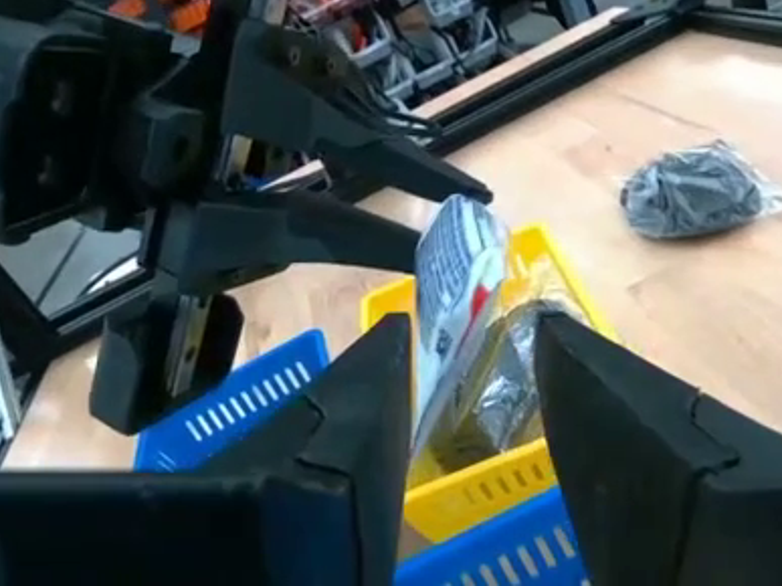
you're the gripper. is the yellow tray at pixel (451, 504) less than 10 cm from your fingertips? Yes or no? No.
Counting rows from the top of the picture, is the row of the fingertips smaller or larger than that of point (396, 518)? Smaller.
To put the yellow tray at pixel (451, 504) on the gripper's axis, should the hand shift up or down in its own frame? Down.
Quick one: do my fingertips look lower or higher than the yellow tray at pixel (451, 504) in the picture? Higher.
